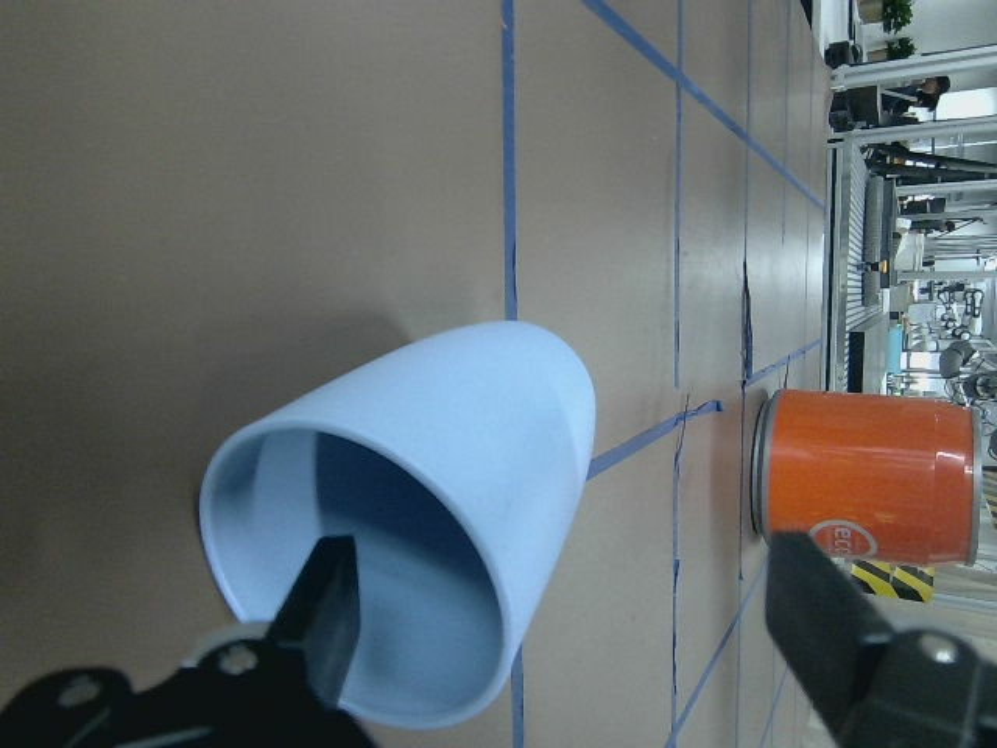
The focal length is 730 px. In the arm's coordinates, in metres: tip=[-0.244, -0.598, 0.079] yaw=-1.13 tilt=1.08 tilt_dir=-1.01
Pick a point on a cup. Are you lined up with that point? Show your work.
Cup: pixel (444, 455)
Spot straight below the gripper: (538, 543)
Offset right in the picture ≈ -0.021 m
Offset up in the picture ≈ 0.023 m
Picture right, in the arm's axes = (cos(yaw), sin(yaw)) = (cos(-1.13), sin(-1.13)) = (0.427, -0.904)
Picture up, in the arm's axes = (-sin(yaw), cos(yaw)) = (0.904, 0.427)
Move = offset right × picture right + offset up × picture up = -0.021 × (0.427, -0.904) + 0.023 × (0.904, 0.427) = (0.012, 0.029) m
New position = tip + move = (-0.244, -0.598) + (0.012, 0.029) = (-0.232, -0.569) m
Length of the move = √(0.012² + 0.029²) = 0.031 m
Lined up (within 0.02 m)? 0.031 ≥ 0.02, so no
